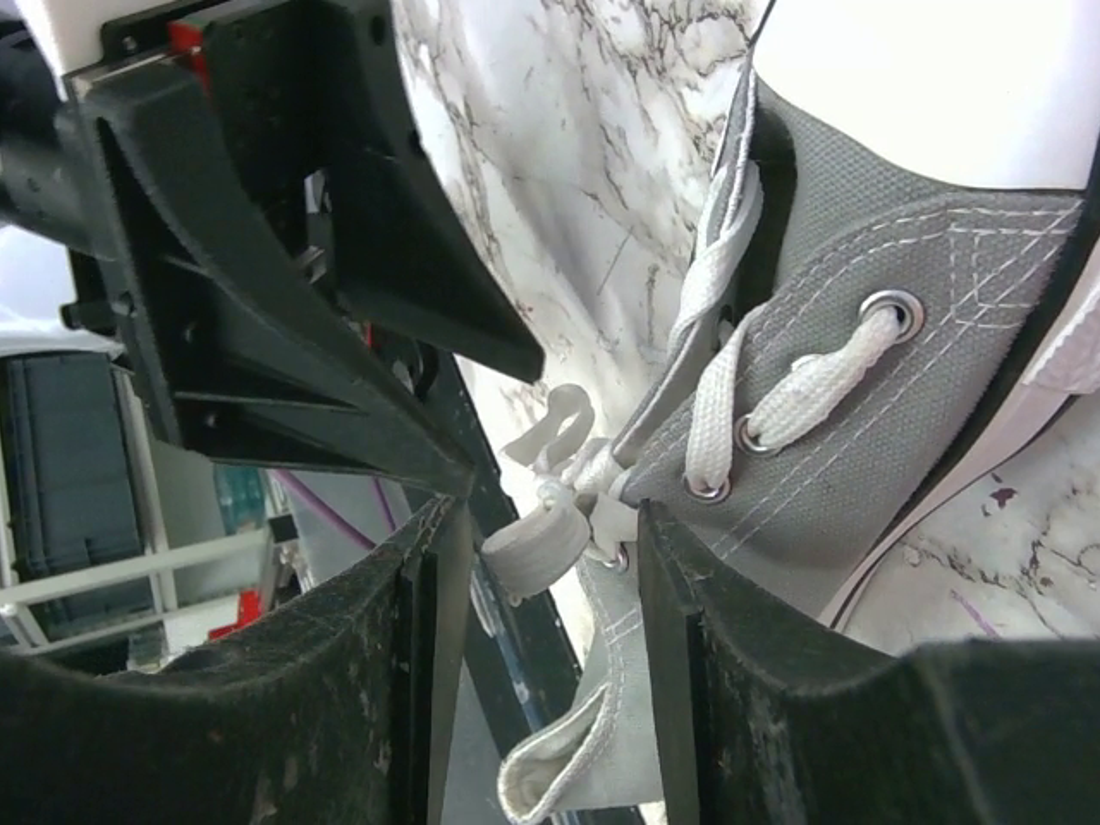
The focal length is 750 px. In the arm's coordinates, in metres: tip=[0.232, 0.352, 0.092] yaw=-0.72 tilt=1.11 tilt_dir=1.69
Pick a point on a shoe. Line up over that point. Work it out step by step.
Shoe: pixel (982, 146)
Going straight down, the gripper lands at: (620, 495)
Gap right in the image ≈ 0.062 m
Gap up in the image ≈ 0.065 m
Image right, in the arm's axes = (cos(yaw), sin(yaw)) = (cos(-0.72), sin(-0.72)) = (0.752, -0.659)
Image up, in the arm's axes = (-sin(yaw), cos(yaw)) = (0.659, 0.752)
Move = gap right * image right + gap up * image up = 0.062 * (0.752, -0.659) + 0.065 * (0.659, 0.752) = (0.089, 0.008) m
Goal = tip + move = (0.232, 0.352) + (0.089, 0.008) = (0.321, 0.360) m
Distance to move = sqrt(0.089^2 + 0.008^2) = 0.089 m
Already lined up (within 0.02 m)? 0.089 >= 0.02, so no
